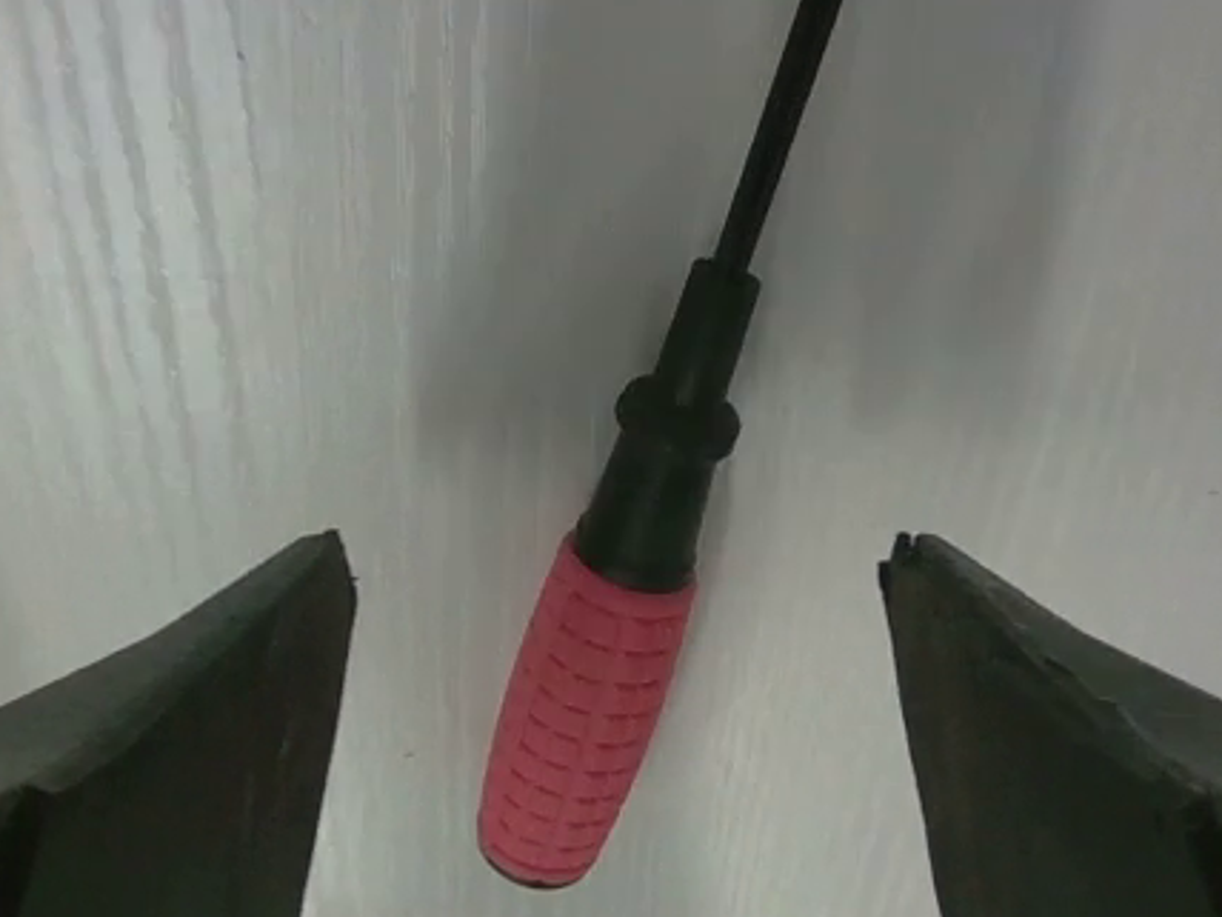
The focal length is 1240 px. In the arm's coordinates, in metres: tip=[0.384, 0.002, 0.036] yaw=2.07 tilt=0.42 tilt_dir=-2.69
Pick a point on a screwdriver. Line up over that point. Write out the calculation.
Screwdriver: at (606, 629)
Going straight down, the gripper lands at: (615, 475)
Offset right in the image ≈ -0.002 m
Offset up in the image ≈ -0.022 m
Image right, in the arm's axes = (cos(yaw), sin(yaw)) = (cos(2.07), sin(2.07)) = (-0.479, 0.878)
Image up, in the arm's axes = (-sin(yaw), cos(yaw)) = (-0.878, -0.479)
Move = offset right * image right + offset up * image up = -0.002 * (-0.479, 0.878) + (-0.022) * (-0.878, -0.479) = (0.020, 0.009) m
Goal = tip + move = (0.384, 0.002) + (0.020, 0.009) = (0.404, 0.011) m
Length of the move = sqrt(0.020^2 + 0.009^2) = 0.022 m
Lined up before moving (within 0.02 m)? 0.022 >= 0.02, so no
